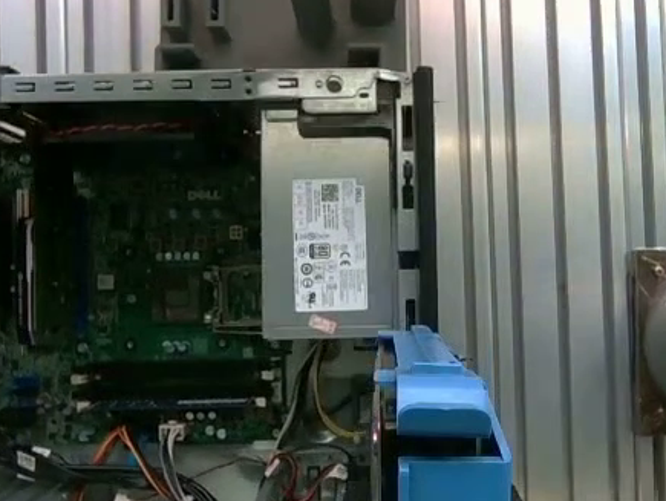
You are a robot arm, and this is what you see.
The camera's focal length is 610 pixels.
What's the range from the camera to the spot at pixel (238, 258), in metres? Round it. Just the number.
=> 0.50
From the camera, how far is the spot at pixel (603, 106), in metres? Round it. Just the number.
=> 0.51
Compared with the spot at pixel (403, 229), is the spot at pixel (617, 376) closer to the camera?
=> No
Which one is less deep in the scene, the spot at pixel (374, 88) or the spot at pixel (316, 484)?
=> spot at pixel (374, 88)
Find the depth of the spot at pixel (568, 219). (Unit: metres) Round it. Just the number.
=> 0.51
